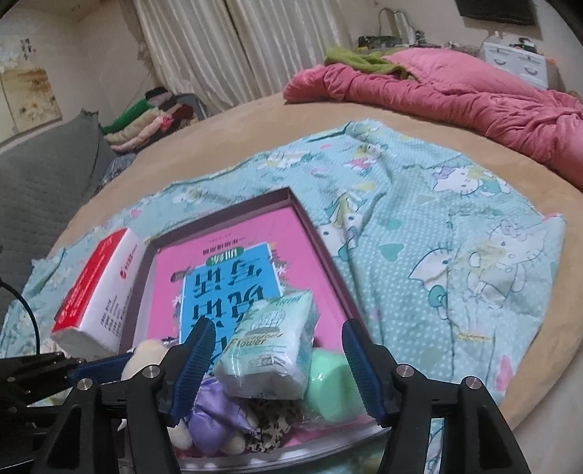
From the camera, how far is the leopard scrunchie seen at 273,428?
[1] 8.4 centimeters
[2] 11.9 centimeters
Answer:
[2] 11.9 centimeters
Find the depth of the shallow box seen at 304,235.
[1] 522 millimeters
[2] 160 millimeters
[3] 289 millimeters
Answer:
[3] 289 millimeters
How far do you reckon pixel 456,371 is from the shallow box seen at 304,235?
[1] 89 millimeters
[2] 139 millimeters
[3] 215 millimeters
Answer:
[3] 215 millimeters
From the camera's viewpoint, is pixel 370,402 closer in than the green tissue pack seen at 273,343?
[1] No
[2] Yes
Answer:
[2] Yes
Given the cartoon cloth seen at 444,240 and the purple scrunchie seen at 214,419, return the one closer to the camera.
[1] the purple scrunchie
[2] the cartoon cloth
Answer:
[1] the purple scrunchie
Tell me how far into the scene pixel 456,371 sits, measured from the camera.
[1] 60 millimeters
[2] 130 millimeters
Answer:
[2] 130 millimeters
